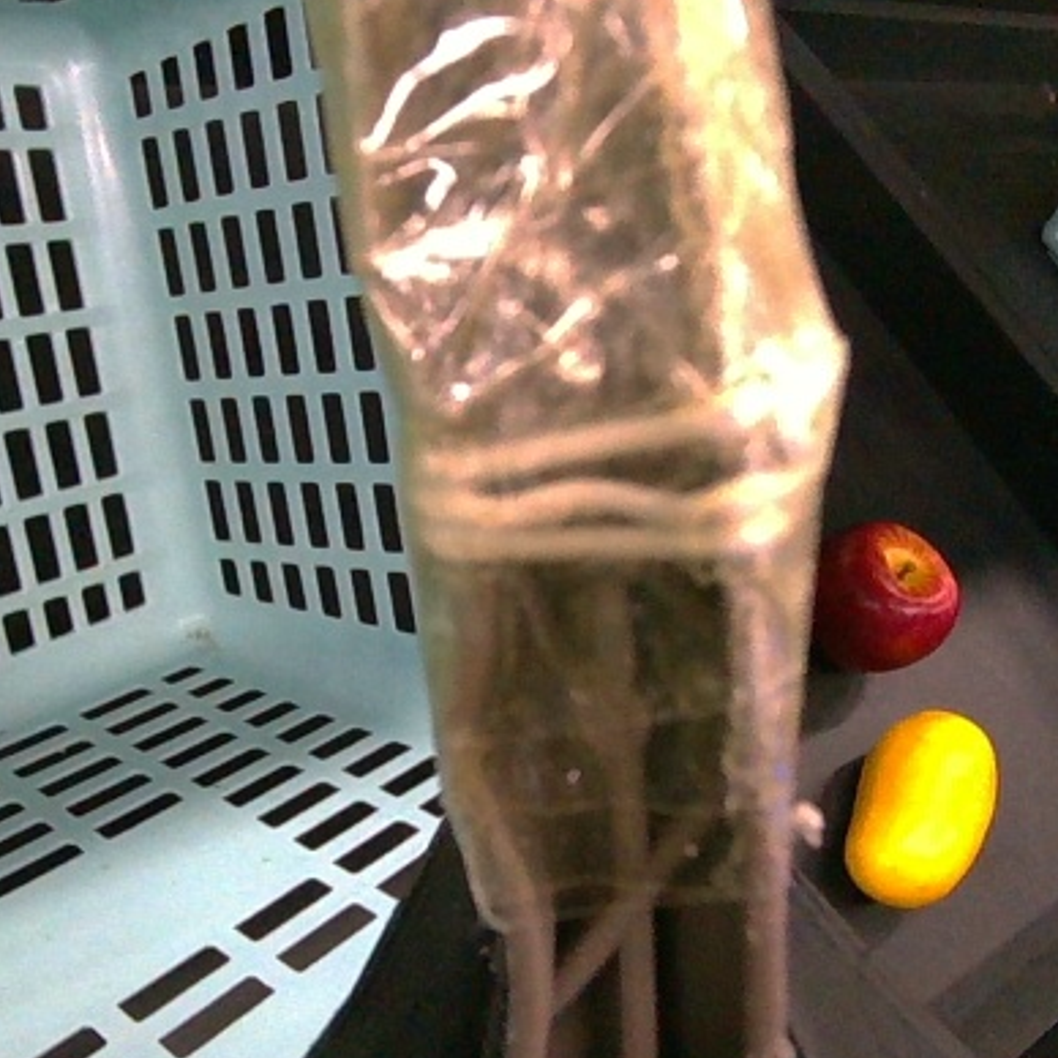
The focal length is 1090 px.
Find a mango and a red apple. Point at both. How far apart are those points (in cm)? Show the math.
Mango: at (920, 808), depth ≈ 52.5 cm
Red apple: at (887, 595), depth ≈ 57.1 cm
Gap across the image ≈ 10.1 cm
Depth gap = 57.1 − 52.5 = 4.6 cm
Distance = √(gap across the image² + depth gap²) = √(10.1² + 4.6²) = 11.1 cm
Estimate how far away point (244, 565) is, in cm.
35.0
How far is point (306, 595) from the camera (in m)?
0.336
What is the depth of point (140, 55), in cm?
30.1
